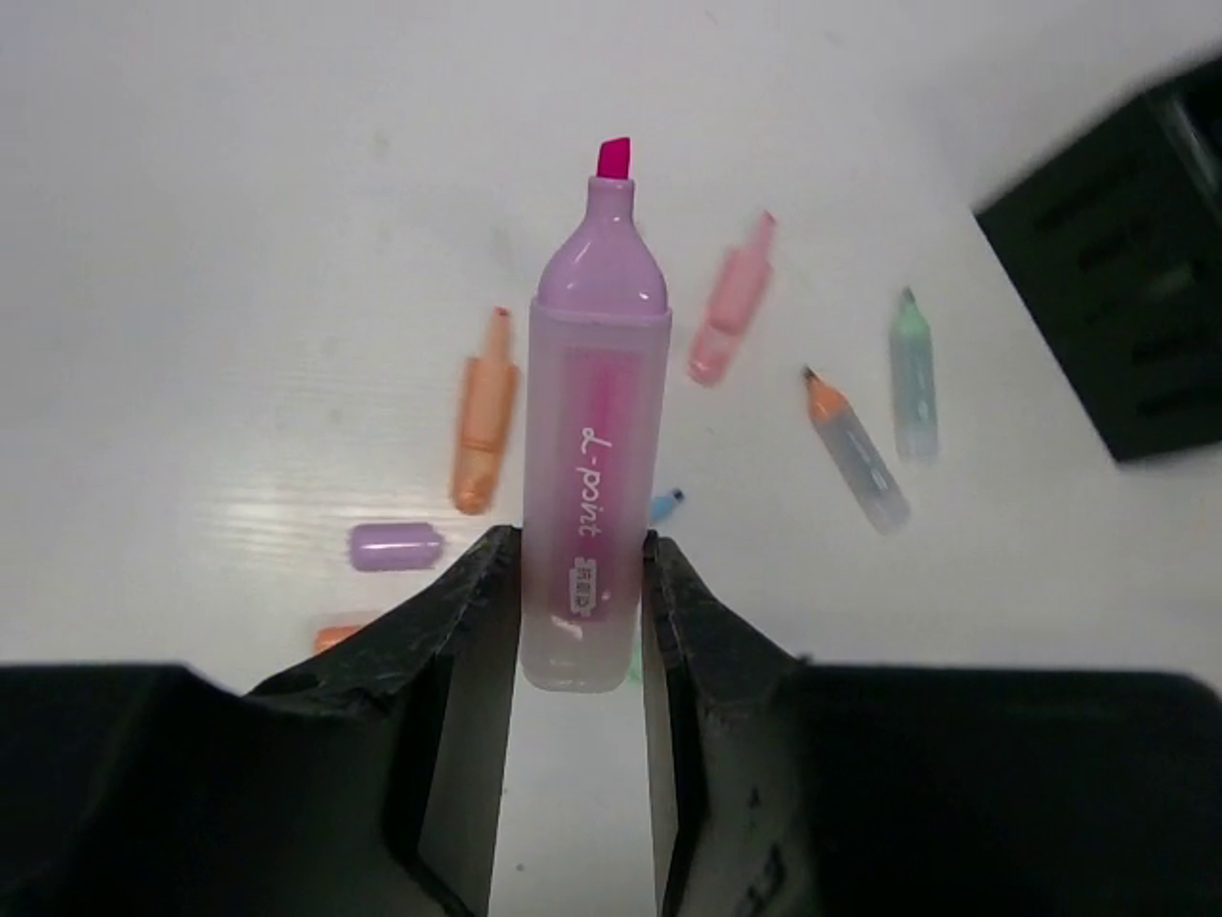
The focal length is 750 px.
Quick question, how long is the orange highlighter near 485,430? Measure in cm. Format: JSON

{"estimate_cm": 11.5}

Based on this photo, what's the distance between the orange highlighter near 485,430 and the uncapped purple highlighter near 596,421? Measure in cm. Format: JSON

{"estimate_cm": 27.7}

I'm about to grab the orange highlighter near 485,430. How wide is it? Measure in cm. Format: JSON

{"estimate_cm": 2.8}

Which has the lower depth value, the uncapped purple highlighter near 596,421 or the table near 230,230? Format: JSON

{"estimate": "uncapped purple highlighter"}

